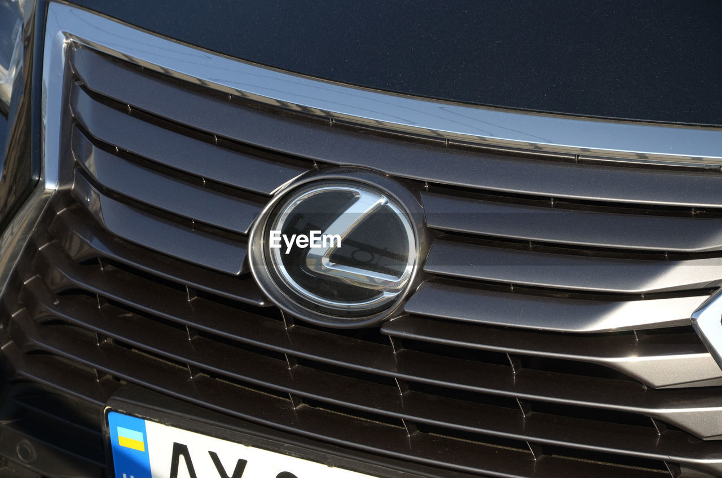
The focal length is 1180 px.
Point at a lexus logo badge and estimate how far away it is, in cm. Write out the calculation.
Pixel: (337, 248)
Edges: (250, 261), (419, 238)
Size in the image = √((419 − 250)² + (261 − 238)²) = 171 px
Physical size ≈ 18.3 cm
Depth = focal length × physical size / size in the image = 1180 × 18.3 / 171 = 126.3 cm
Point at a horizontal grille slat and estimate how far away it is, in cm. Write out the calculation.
Pixel: (547, 309)
Edges: (406, 302), (688, 315)
Size in the image = √((688 − 406)² + (315 − 302)²) = 282 px
Physical size ≈ 28.9 cm
Depth = focal length × physical size / size in the image = 1180 × 28.9 / 282 = 120.9 cm
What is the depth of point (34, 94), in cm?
142.9
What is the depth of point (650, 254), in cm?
119.9
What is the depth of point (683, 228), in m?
1.184
